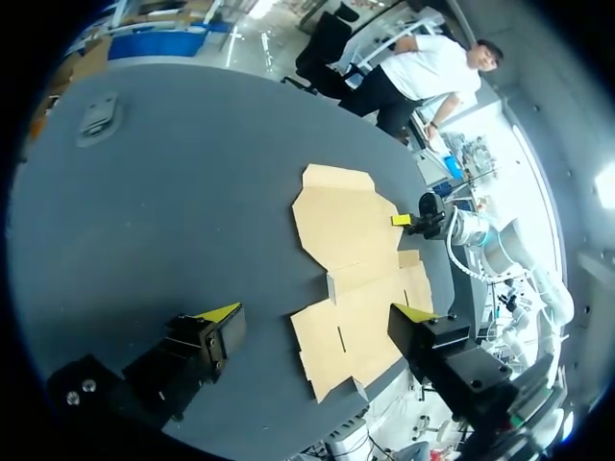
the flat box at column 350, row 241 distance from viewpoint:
34.2 cm
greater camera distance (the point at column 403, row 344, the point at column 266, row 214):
the point at column 266, row 214
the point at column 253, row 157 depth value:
27.3 cm
